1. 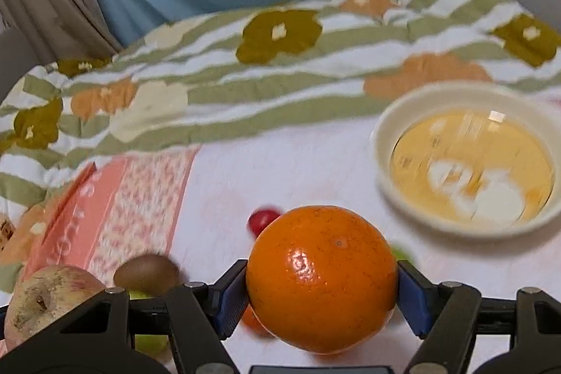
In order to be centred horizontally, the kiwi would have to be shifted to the right.
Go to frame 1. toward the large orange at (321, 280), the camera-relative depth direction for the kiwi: closer
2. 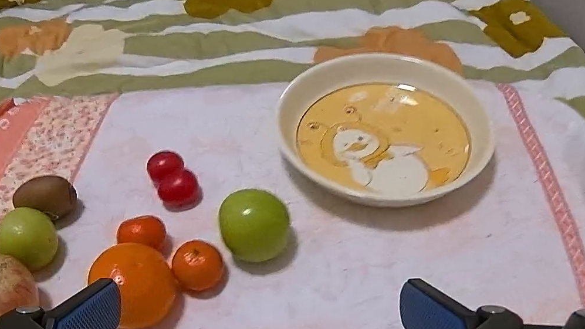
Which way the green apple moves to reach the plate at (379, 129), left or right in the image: right.
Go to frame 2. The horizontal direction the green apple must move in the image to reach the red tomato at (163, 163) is left.
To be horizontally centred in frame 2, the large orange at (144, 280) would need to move right.
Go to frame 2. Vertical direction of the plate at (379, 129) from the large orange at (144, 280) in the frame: up
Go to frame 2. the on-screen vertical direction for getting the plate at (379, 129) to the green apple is down
